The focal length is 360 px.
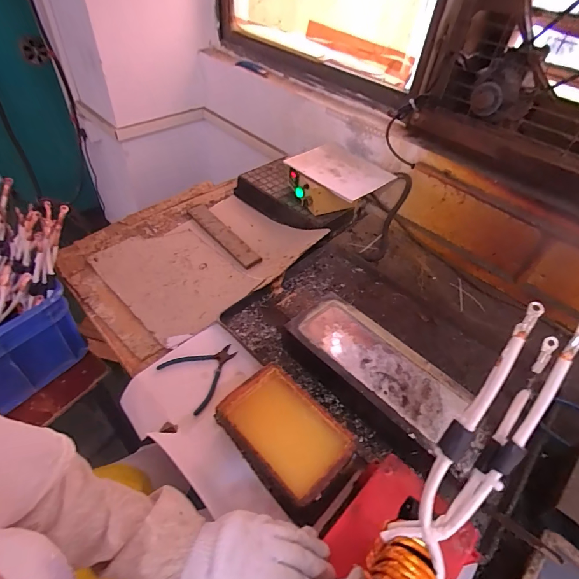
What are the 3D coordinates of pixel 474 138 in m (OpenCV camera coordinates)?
(0.438, -0.357, 0.847)

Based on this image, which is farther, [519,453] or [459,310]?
[459,310]

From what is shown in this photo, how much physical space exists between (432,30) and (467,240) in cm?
51.1

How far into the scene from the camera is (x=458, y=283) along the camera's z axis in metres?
0.920

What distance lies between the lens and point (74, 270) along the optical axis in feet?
2.863

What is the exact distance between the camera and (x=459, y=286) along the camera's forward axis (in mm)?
916

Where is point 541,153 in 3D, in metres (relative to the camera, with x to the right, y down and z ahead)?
(0.531, -0.288, 0.757)

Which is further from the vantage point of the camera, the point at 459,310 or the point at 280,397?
the point at 459,310

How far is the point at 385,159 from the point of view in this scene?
0.998 m

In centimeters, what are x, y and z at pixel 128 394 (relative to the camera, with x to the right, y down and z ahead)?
(-29.2, 19.0, 65.1)

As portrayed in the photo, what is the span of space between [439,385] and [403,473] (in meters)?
0.183

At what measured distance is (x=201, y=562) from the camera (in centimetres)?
36.9

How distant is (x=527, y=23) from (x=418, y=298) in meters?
0.606

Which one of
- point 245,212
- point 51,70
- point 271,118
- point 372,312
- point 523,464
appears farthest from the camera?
point 51,70

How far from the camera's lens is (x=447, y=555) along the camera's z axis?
0.423 metres

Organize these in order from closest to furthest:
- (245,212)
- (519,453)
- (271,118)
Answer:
(519,453) < (245,212) < (271,118)

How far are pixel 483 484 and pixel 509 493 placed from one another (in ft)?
1.111

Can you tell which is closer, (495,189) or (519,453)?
(519,453)

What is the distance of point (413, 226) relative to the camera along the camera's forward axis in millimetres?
1034

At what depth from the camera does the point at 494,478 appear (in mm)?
309

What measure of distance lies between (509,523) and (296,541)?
330mm

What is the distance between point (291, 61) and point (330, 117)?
11.07 inches

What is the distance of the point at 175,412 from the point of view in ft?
2.121
